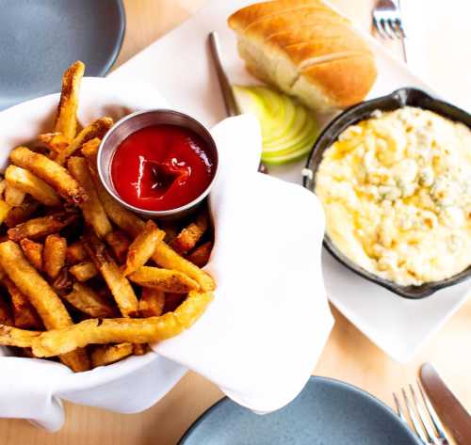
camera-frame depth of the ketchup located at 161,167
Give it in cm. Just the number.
53.3
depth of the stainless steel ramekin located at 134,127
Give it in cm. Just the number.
54.1
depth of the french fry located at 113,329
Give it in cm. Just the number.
48.3
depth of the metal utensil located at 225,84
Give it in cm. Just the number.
68.8
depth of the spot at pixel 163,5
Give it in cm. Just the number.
73.2
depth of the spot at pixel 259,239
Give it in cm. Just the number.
52.2
